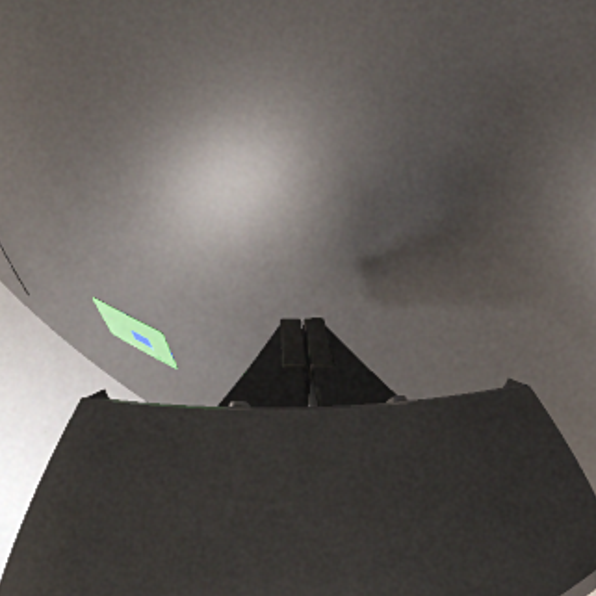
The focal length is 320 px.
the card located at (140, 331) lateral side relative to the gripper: Left
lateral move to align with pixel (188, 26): 37 mm left
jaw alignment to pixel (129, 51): 63 mm left; 105 mm up
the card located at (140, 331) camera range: 250 mm
